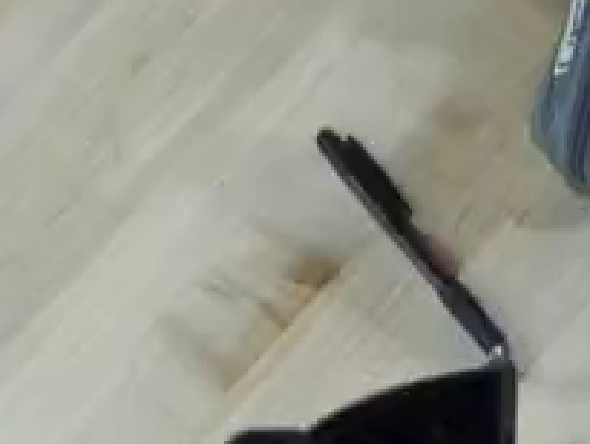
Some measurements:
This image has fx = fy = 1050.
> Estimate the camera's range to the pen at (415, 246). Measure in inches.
17.8 in
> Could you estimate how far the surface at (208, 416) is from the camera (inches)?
18.2 in
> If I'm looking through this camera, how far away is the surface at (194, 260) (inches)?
19.0 in
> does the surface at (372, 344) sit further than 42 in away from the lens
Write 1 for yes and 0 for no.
0
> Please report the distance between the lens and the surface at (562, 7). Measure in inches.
18.4 in
